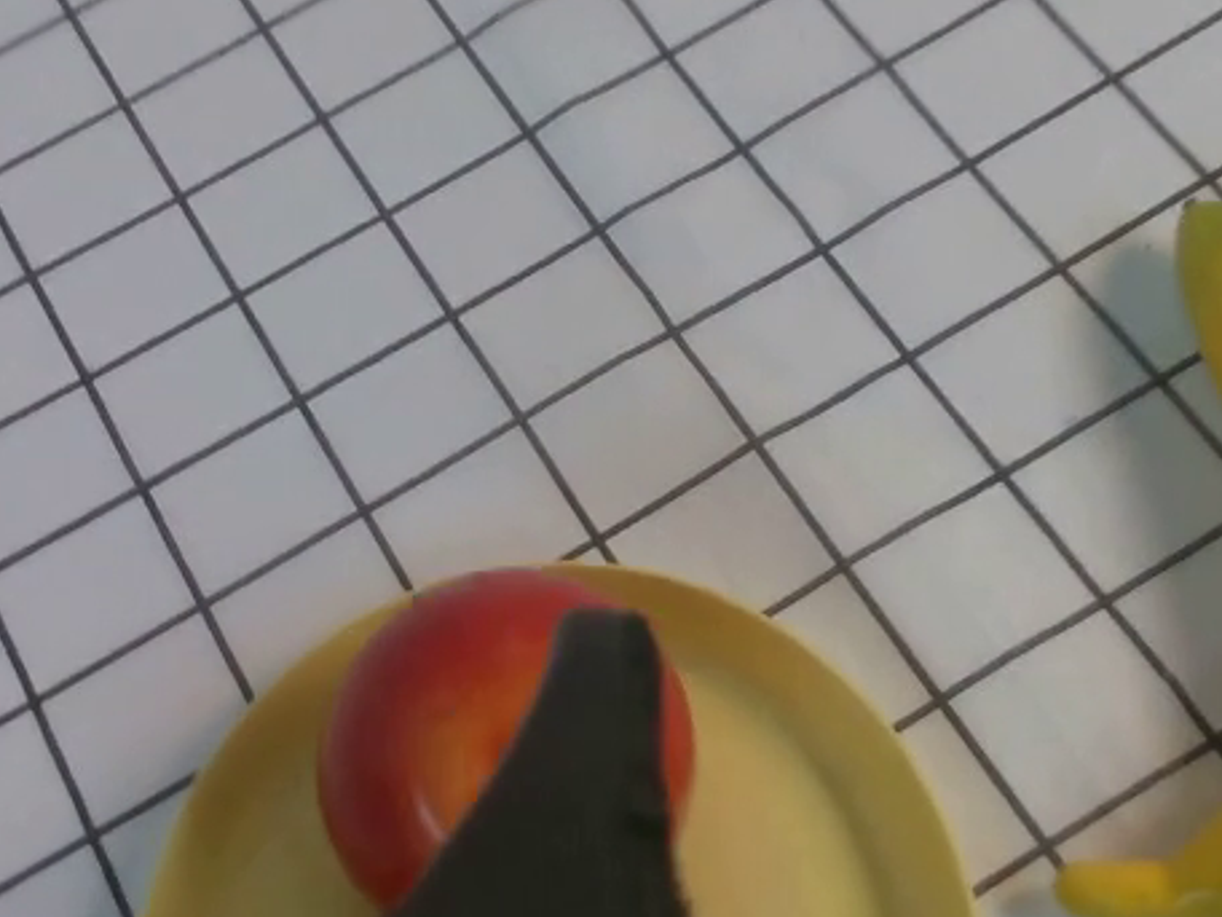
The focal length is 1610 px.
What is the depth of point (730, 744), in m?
0.395
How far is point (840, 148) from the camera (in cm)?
46.7
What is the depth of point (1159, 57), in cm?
46.1
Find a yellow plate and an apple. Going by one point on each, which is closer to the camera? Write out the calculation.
Yellow plate: pixel (834, 859), depth: about 38.0 cm
Apple: pixel (446, 698), depth: about 32.8 cm
Comparison: 32.8 < 38.0
Closer to the camera: apple
